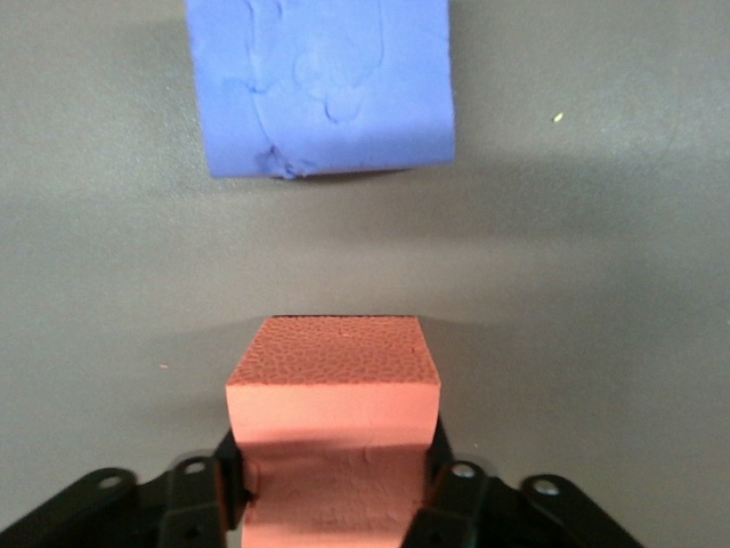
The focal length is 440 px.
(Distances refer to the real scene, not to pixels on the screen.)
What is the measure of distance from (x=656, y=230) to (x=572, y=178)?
3.9 cm

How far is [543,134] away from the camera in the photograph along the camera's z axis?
0.521 feet

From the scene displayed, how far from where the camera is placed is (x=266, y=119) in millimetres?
100

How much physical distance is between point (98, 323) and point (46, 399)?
0.042 m

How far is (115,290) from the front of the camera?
0.172 meters

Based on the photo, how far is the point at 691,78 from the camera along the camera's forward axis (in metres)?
0.155

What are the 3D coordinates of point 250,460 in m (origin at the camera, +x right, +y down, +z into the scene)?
(-0.033, 0.051, 0.123)

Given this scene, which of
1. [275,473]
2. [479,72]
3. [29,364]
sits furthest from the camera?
[29,364]

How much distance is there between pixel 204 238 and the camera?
0.168 metres

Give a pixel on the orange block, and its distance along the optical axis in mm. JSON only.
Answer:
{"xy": [333, 429], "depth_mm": 120}

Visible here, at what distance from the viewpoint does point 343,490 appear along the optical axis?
0.416 feet

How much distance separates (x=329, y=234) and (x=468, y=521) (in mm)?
108

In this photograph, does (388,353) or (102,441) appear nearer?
(388,353)

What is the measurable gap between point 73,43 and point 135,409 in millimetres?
140

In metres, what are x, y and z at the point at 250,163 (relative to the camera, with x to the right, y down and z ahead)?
(-0.028, -0.027, 0.105)

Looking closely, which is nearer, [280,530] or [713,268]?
[280,530]

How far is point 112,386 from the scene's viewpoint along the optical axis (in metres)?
0.181

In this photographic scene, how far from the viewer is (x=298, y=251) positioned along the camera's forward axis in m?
0.169
